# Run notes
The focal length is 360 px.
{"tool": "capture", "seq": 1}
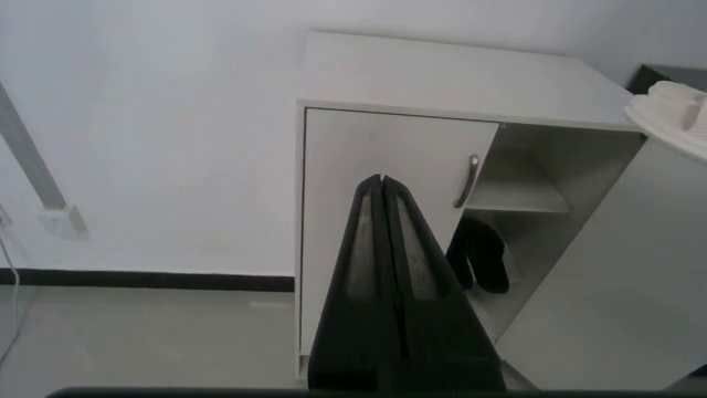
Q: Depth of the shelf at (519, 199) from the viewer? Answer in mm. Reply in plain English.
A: It's roughly 536 millimeters from the lens.
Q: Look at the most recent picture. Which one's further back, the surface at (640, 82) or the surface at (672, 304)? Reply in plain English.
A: I'd go with the surface at (640, 82).
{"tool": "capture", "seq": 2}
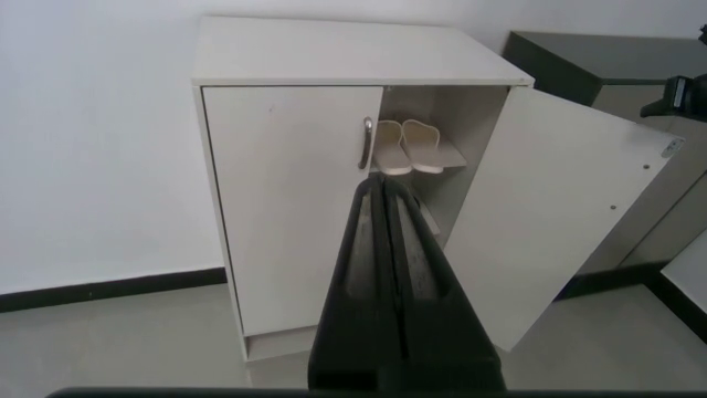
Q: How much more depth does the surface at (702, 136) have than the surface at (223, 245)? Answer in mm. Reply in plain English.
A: 179 millimeters.
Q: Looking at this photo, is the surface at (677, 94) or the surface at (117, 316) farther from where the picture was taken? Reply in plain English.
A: It's the surface at (117, 316).
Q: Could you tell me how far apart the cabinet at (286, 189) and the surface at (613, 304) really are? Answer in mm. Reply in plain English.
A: roughly 1030 millimeters
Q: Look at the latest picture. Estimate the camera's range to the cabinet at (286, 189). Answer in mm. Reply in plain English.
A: Close to 472 millimeters.
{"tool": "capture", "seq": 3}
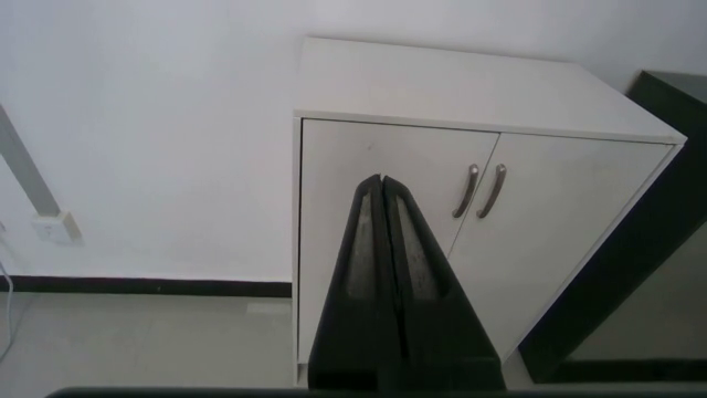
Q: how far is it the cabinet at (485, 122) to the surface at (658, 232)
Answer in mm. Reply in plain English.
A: It comes to 378 millimeters.
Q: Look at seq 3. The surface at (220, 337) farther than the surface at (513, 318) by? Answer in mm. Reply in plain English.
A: The surface at (220, 337) is 198 millimeters farther back.
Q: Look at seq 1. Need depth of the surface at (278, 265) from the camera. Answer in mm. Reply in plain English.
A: About 837 millimeters from the camera.
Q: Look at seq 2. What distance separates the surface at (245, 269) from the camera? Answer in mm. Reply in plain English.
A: Approximately 552 millimeters.
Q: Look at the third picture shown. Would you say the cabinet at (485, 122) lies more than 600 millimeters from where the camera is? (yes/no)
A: No.
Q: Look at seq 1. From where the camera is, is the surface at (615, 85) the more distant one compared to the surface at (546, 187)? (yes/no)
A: No.
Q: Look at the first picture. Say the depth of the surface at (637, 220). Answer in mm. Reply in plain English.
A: Roughly 447 millimeters from the viewpoint.
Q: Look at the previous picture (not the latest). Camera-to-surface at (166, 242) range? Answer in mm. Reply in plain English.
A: That's 775 millimeters.
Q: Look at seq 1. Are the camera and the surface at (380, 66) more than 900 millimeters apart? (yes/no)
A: No.
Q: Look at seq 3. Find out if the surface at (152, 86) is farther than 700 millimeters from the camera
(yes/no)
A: No.
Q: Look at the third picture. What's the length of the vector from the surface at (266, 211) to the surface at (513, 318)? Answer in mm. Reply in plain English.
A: The distance is about 486 millimeters.
